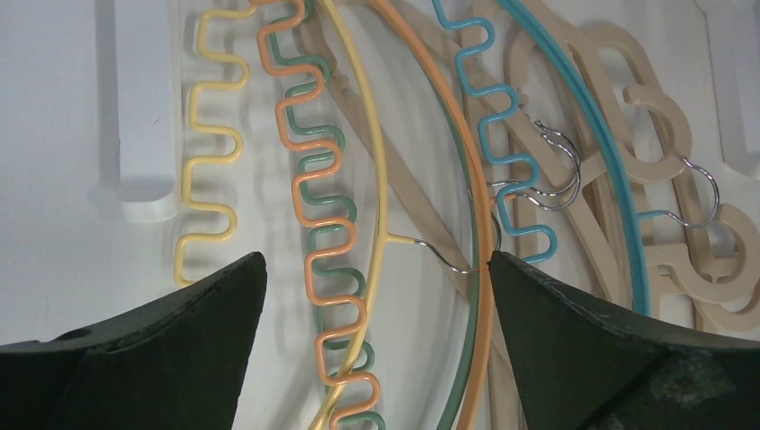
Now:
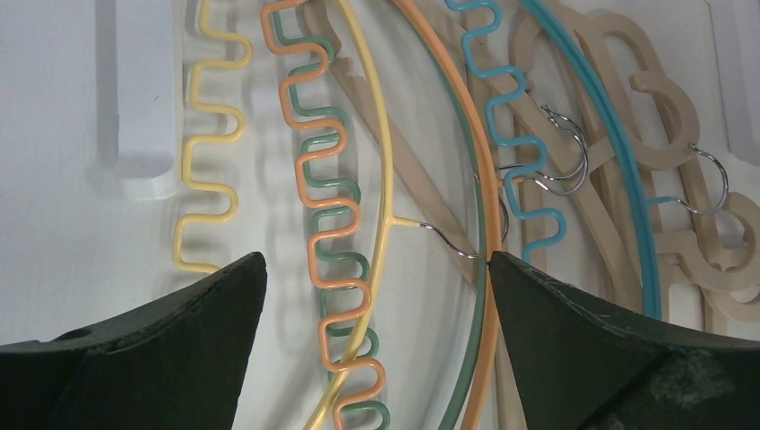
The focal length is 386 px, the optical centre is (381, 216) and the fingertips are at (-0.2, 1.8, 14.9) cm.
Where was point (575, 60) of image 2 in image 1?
[569, 76]
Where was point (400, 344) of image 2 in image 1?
[395, 357]
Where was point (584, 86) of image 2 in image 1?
[577, 100]
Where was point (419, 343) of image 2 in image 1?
[413, 356]
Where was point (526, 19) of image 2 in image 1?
[520, 34]
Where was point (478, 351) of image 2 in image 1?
[471, 362]
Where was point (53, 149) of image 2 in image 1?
[57, 172]
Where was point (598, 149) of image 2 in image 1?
[590, 164]
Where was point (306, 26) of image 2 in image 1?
[302, 44]
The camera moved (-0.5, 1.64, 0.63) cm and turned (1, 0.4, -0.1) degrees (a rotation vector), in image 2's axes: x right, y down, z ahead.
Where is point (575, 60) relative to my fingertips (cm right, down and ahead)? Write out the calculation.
Match in image 1: (569, 76)
Lens distortion: small
Without the rotation = (569, 76) rotated by (-1, -0.4, 0.1) degrees = (565, 84)
Shift in y = 84 - 60 = 24 px
Pixels from centre = 84 - 216 = -132 px
Depth = (focal length × move down - pixels from centre × move ahead) / shift = (386 × 1.64 - (-132) × 0.63) / 24 = (633.04 - (-83.16)) / 24 = 716.2 / 24 = 29.8 cm
Right of the camera ≈ 15.1 cm
Down from the camera ≈ -12.2 cm
From the fingertips = (right, down, depth) - fingertips = (15.1, -12.2, 29.8) - (-0.2, 1.8, 14.9) = (15.3, -14.0, 14.9) cm
Between the fingers? no
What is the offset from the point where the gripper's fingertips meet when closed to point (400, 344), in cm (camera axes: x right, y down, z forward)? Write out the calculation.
Match in image 1: (395, 357)
Lens distortion: small
Without the rotation = (395, 357) rotated by (-1, -0.4, 0.1) degrees = (392, 365)
Shift in y = 365 - 344 = 21 px
Pixels from centre = 365 - 216 = 149 px
Depth = (focal length × move down - pixels from centre × move ahead) / shift = (386 × 1.64 - 149 × 0.63) / 21 = (633.04 - 93.87) / 21 = 539.17 / 21 = 25.7 cm
Right of the camera = (x - centre x) × depth / focal length = (400 - 381) × 25.7 / 386 = 1.3 cm
Down from the camera = (y - centre y) × depth / focal length = (344 - 216) × 25.7 / 386 = 8.5 cm
From the fingertips = (right, down, depth) - fingertips = (1.3, 8.5, 25.7) - (-0.2, 1.8, 14.9) = (1.5, 6.7, 10.8) cm
Between the fingers? no
